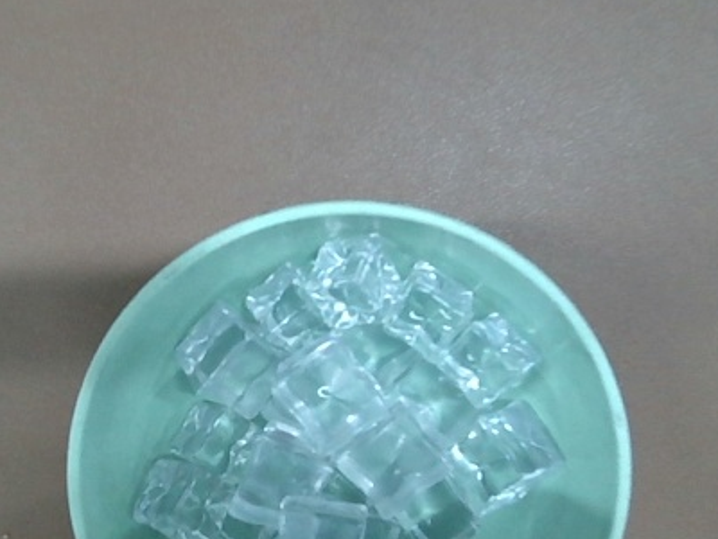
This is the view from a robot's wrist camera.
Camera distance of pixel column 11, row 90?
Answer:
8.0 in
Camera distance of pixel column 322, row 521?
Answer:
7.3 in
Camera distance of pixel column 24, row 144?
Answer:
8.0 in
Camera distance of pixel column 155, row 194?
Answer:
8.1 in
Camera distance of pixel column 562, row 11?
Answer:
8.1 in
Camera distance of pixel column 385, row 317?
Answer:
7.1 in
i need the depth for pixel column 288, row 371
Answer:
7.2 in
Estimate, in the real 3D scene, the distance from pixel column 24, row 144 to pixel column 288, row 371.
Answer:
4.1 in
